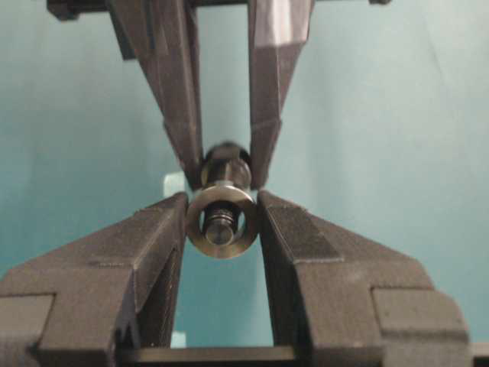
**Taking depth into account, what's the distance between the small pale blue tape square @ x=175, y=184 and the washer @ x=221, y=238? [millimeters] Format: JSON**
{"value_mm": 117}

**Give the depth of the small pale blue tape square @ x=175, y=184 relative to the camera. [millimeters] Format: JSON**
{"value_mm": 260}

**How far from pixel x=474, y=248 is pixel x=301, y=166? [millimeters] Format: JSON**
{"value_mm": 100}

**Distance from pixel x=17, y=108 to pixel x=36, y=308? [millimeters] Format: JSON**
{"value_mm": 232}

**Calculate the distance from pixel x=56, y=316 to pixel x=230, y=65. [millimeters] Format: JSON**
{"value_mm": 248}

